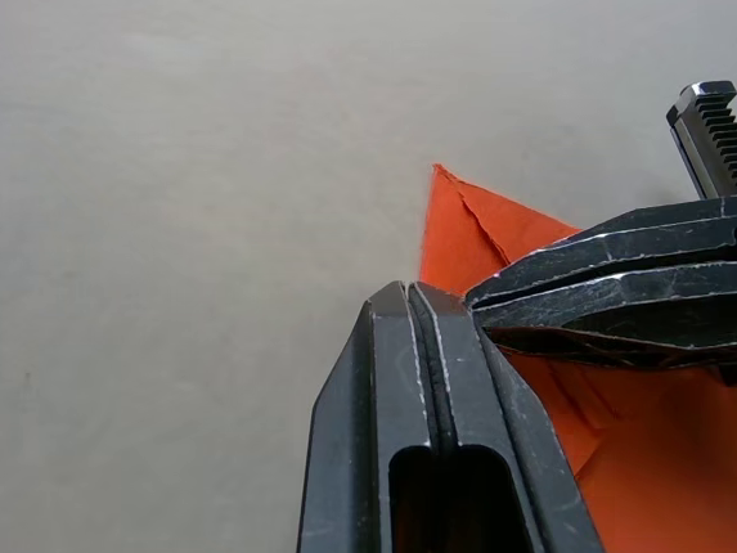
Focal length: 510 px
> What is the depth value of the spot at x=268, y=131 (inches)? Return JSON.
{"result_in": 4.7}
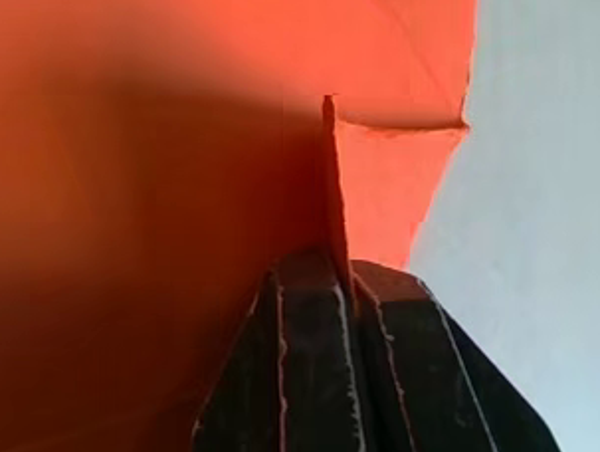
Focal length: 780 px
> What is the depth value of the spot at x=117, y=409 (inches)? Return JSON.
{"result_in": 3.3}
